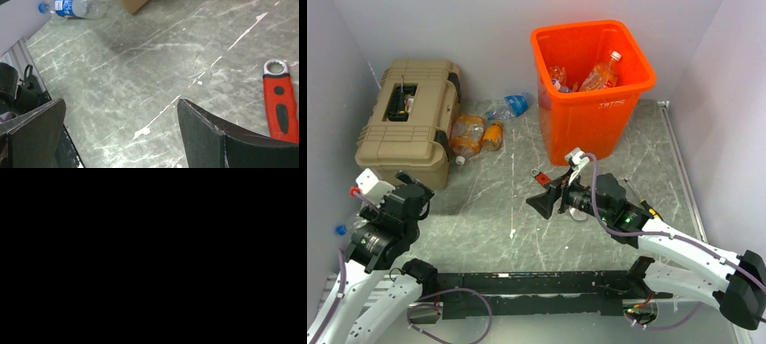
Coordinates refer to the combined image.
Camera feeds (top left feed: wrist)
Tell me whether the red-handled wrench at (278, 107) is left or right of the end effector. right
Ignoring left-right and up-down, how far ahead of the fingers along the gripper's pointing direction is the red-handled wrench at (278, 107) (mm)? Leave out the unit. 68
